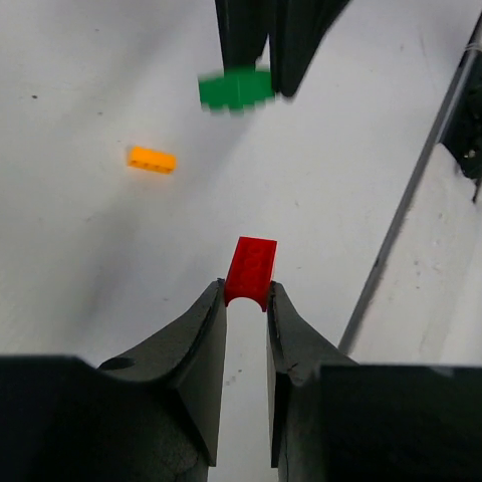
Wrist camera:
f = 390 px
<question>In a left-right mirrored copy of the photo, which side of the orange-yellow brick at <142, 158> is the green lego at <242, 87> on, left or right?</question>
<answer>Left</answer>
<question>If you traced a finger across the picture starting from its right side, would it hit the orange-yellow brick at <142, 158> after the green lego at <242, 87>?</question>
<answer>Yes</answer>
